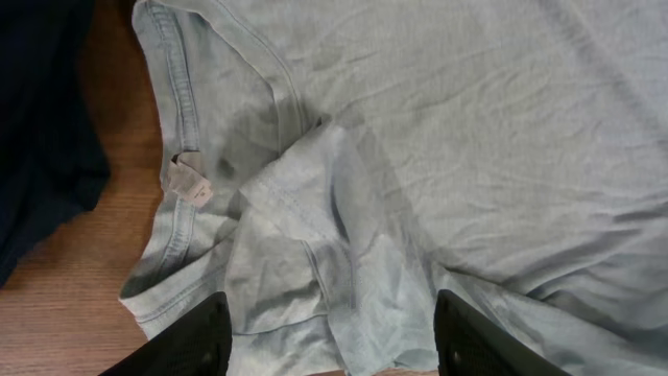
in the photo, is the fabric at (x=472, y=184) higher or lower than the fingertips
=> higher
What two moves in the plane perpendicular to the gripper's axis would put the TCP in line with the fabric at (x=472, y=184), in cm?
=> right 9.9, down 3.2
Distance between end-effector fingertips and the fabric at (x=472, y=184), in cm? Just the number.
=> 18.1
